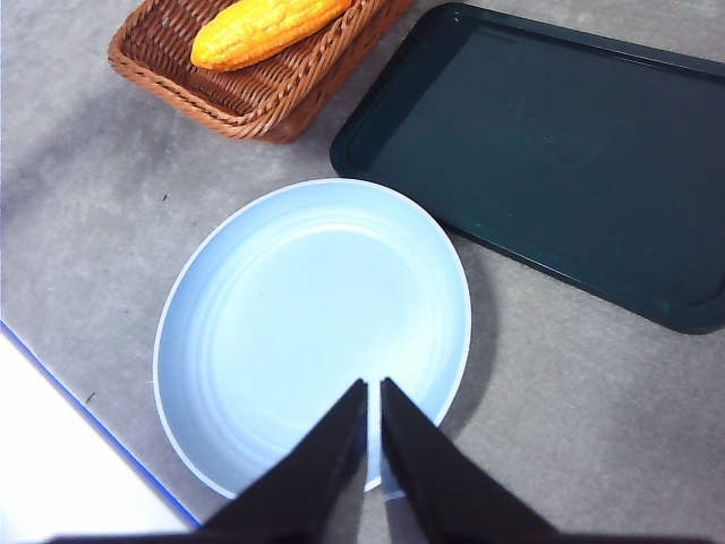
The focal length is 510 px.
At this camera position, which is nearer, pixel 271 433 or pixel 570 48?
pixel 271 433

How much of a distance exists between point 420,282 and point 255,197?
14.9cm

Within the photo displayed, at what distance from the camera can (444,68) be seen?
37.0cm

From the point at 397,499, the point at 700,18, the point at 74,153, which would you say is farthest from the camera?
the point at 74,153

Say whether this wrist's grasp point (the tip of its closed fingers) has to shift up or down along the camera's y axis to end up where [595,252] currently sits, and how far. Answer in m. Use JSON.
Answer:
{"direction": "up", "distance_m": 0.040}

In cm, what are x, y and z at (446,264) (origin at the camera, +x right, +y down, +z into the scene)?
(4.3, -0.3, 29.1)

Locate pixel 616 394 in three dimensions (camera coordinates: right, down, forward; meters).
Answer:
(0.123, 0.063, 0.258)

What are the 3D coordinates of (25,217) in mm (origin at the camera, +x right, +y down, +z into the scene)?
(-302, -47, 447)

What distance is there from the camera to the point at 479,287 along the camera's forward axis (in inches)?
11.91

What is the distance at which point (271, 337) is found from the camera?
1.084 feet

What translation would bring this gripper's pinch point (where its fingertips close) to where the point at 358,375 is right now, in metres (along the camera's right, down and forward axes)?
(-0.009, 0.033, 0.178)

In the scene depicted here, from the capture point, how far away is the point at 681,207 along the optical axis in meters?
0.281

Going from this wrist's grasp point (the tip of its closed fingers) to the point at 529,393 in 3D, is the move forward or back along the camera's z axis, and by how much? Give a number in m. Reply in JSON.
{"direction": "forward", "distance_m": 0.147}

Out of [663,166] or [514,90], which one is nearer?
[663,166]

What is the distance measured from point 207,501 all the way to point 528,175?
0.275 meters

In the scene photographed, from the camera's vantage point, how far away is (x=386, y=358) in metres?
0.301

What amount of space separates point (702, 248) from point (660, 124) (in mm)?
82

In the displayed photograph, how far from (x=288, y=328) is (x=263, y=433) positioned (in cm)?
6.6

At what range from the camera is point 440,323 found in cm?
29.9

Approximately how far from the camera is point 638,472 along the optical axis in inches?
9.53

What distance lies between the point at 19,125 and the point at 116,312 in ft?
0.885

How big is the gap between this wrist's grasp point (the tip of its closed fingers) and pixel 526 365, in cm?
17.6

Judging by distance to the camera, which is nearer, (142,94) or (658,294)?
(658,294)

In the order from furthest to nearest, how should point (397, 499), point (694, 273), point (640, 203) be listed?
1. point (640, 203)
2. point (694, 273)
3. point (397, 499)

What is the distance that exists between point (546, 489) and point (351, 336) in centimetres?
13.4

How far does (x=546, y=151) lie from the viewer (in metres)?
0.319

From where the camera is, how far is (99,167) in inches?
17.47
